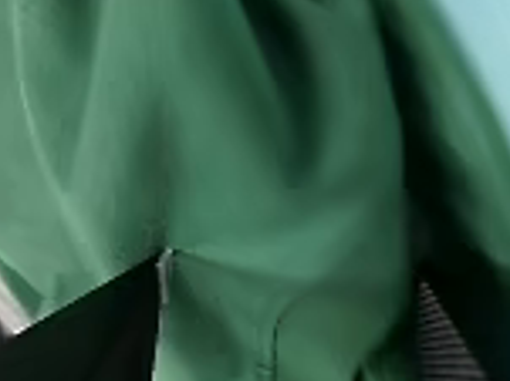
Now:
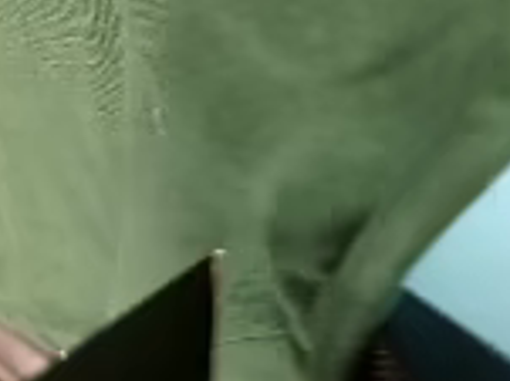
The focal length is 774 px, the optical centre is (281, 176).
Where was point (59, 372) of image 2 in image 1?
on the gripper
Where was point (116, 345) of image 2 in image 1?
on the gripper
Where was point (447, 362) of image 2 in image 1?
on the gripper
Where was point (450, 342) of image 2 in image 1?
on the gripper
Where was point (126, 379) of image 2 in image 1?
on the gripper
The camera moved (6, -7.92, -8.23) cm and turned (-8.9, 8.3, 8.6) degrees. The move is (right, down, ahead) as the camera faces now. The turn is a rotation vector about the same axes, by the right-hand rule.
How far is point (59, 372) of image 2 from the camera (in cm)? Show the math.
Same point in image 1: it moves with the camera, so can't triangulate
Estimated depth ~ 13.3 cm
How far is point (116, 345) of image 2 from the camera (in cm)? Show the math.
Same point in image 1: it moves with the camera, so can't triangulate
Estimated depth ~ 14.2 cm
